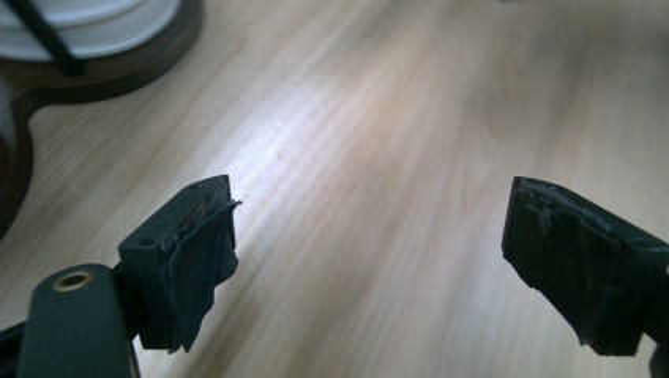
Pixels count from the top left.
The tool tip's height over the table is 3 cm.
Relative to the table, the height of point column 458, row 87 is 0 cm.
